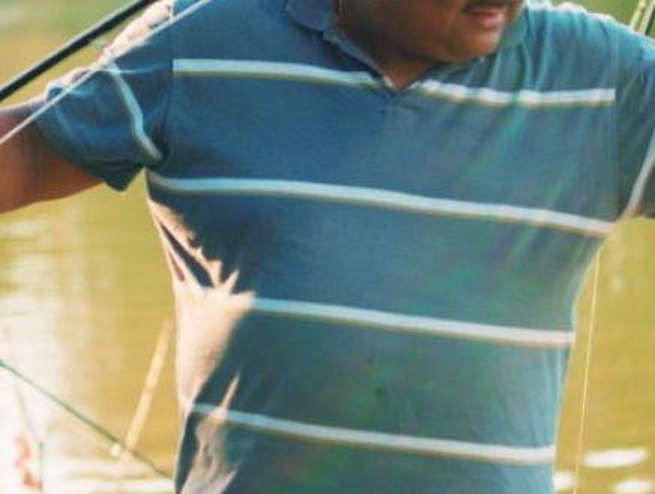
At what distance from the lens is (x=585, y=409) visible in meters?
7.52

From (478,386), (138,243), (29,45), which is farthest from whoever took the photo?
(29,45)

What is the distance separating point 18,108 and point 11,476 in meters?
4.19

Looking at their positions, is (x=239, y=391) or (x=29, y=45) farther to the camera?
(x=29, y=45)

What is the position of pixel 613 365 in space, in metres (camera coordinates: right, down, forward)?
(0.90, 0.37, 8.41)

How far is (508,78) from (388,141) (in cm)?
15

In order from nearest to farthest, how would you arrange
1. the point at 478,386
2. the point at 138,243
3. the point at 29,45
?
the point at 478,386, the point at 138,243, the point at 29,45

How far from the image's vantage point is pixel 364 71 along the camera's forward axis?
2.74m

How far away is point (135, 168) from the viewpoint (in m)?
2.88

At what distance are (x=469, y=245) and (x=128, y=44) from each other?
17.3 inches

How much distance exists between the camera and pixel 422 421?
2.70 metres

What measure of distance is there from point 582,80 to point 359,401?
41cm

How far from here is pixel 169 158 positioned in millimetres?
2804

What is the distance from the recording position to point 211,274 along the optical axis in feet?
9.15

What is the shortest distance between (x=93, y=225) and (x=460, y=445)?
28.5 ft

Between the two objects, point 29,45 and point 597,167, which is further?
point 29,45

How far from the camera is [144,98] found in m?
2.80

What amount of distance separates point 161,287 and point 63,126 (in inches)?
277

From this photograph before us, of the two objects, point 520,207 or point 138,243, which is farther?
point 138,243

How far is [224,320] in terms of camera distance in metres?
2.76

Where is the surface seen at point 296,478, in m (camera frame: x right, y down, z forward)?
(-0.03, 0.24, 2.72)

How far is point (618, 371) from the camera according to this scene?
8.32 m

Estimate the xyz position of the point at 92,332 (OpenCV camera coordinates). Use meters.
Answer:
(-0.79, 0.29, 8.99)
